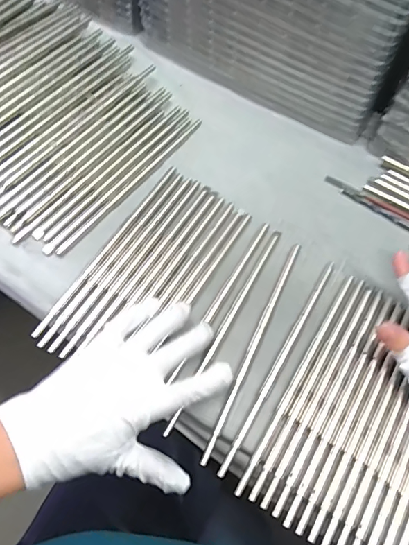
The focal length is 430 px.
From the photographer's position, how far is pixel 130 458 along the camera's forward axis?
317 mm

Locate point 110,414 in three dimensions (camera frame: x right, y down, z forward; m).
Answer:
(-0.067, 0.102, 0.308)

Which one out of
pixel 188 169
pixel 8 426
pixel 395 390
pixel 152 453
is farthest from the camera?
pixel 188 169

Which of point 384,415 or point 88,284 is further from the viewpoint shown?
point 88,284

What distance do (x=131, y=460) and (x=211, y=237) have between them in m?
0.209

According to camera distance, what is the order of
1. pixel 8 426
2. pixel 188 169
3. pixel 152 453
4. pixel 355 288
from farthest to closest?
pixel 188 169
pixel 355 288
pixel 152 453
pixel 8 426

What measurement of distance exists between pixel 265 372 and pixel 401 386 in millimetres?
114

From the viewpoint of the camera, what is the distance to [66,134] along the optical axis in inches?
17.19

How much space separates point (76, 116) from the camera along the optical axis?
0.446 meters

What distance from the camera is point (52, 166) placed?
0.425 m

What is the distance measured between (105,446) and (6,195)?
25.5 cm

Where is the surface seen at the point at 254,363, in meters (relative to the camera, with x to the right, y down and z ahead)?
(0.043, 0.078, 0.369)

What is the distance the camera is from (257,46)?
446 mm

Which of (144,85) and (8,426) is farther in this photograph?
(144,85)

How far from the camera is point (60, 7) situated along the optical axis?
512 millimetres

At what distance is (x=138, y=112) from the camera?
467 millimetres

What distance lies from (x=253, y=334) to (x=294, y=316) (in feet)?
0.136

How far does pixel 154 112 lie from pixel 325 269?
25.0 centimetres

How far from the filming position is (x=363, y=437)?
1.129 feet

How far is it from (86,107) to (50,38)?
0.102m

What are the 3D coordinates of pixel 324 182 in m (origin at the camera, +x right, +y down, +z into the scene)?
(0.126, -0.095, 0.451)

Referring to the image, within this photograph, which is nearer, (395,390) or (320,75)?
(395,390)

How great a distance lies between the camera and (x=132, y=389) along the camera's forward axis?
1.054 feet
